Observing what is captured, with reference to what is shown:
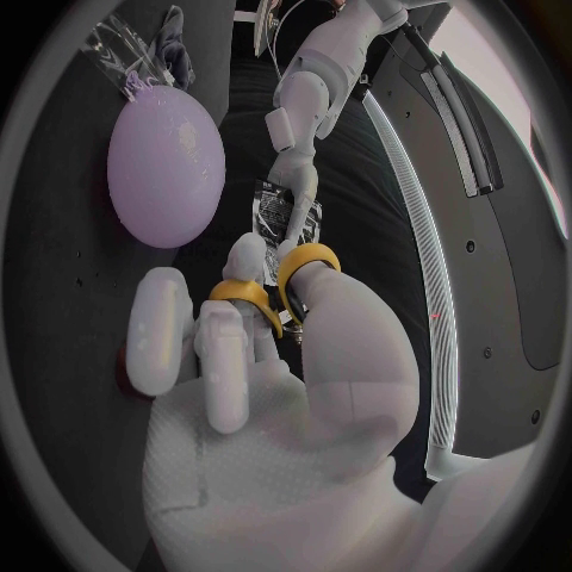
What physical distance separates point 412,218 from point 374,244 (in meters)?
0.690

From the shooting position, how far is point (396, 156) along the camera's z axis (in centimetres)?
128.0

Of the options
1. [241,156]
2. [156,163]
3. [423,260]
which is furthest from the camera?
[423,260]

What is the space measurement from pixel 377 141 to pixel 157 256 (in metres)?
2.202

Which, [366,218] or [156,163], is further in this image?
[366,218]

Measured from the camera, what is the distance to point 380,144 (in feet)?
4.576

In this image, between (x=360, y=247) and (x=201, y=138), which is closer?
(x=201, y=138)

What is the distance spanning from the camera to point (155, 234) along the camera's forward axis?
154mm

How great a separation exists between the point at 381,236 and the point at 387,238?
0.071 meters

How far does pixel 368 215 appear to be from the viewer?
1.025 meters

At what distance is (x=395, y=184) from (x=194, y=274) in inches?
71.93

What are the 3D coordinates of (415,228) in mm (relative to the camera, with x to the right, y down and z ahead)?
(1245, -425, 1149)

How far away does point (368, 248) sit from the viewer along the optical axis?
3.147 feet

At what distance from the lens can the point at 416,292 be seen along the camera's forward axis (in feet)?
3.370

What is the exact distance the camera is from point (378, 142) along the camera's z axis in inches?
54.80

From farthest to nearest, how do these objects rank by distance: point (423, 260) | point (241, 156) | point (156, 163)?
point (423, 260) → point (241, 156) → point (156, 163)

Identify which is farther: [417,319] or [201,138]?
[417,319]

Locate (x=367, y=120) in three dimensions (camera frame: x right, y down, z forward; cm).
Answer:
(112.4, -171.3, 148.9)

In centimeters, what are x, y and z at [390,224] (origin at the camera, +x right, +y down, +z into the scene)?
(87.9, -39.2, 108.5)

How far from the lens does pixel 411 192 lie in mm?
1161

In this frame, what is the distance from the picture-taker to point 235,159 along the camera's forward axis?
2.692 feet

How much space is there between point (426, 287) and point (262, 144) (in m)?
1.568

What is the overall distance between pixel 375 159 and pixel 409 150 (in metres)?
0.415
